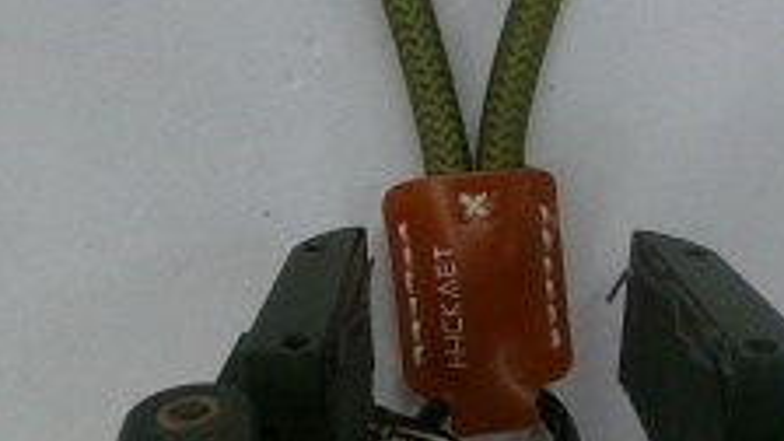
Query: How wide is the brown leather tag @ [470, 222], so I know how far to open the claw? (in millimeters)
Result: 25 millimeters
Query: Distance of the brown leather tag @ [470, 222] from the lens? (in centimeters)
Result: 10.9 centimeters
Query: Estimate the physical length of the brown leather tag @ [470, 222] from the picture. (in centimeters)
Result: 3.8 centimeters
